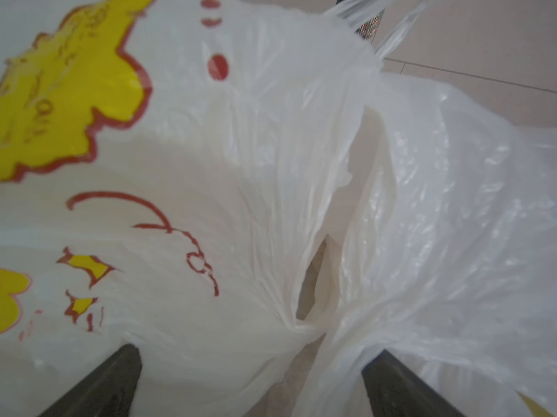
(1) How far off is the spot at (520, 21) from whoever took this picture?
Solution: The camera is 36.6 centimeters from the spot at (520, 21).
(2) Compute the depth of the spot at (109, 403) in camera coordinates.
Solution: The camera is 6.7 centimeters from the spot at (109, 403).
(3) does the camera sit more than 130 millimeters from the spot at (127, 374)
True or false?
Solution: false
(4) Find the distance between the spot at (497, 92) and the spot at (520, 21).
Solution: 9.0 centimeters or so.
